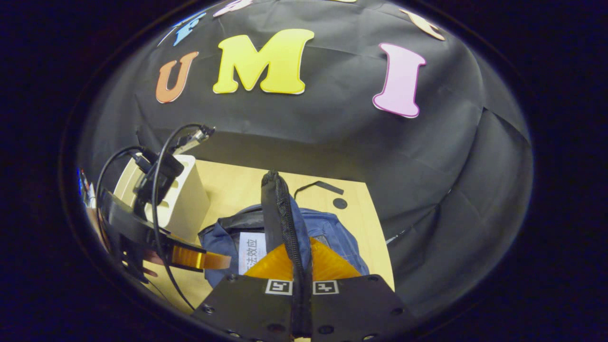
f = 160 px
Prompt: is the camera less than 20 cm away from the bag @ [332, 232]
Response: nope

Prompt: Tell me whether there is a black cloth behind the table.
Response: Yes, a black cloth hangs behind the table.

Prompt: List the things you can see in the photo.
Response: There are colourful letters on a black cloth, a light wooden table, a dark blue bag with a white label, a pale box, black cables and a gripper.

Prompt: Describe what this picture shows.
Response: A fisheye view shows a gripper in front of a dark blue bag on a light wooden table, with a pale box and black cables to the left and colourful letters on a black cloth behind.

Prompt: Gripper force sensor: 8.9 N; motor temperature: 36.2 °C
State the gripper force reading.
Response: The gripper force reading is 8.9 N.

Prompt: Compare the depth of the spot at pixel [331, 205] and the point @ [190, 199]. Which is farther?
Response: spot at pixel [331, 205]

